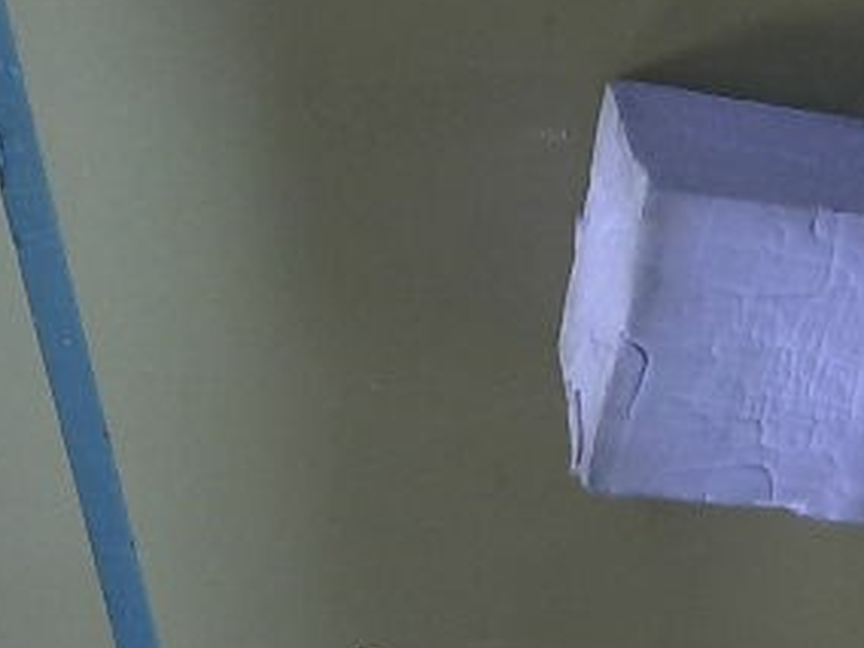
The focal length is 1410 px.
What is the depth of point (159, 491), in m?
0.323
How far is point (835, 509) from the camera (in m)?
0.259
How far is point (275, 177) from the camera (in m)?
0.296
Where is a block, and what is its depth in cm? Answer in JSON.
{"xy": [768, 269], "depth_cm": 24.2}
